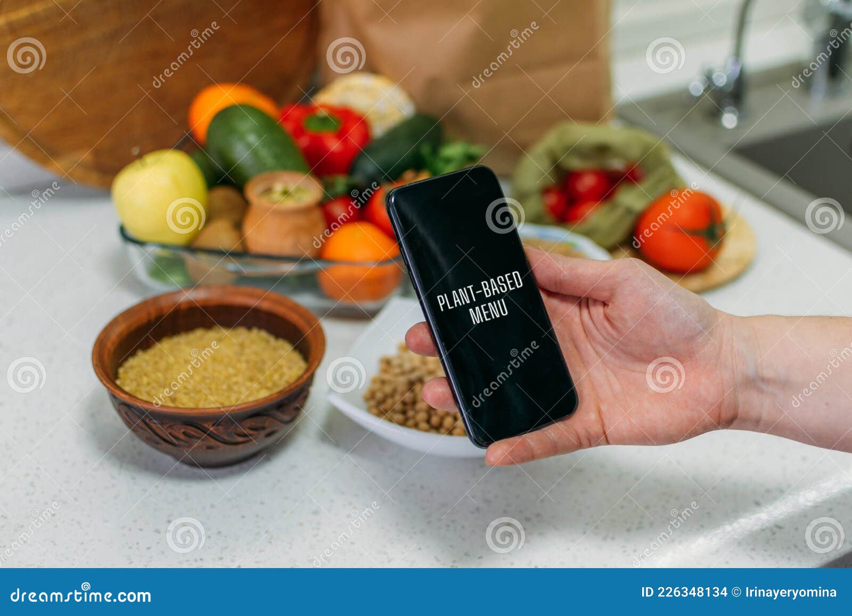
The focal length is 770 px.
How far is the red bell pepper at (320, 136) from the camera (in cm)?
105.0
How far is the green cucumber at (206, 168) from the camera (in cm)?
96.3
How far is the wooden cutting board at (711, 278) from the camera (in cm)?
96.2
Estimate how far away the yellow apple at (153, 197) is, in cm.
87.9
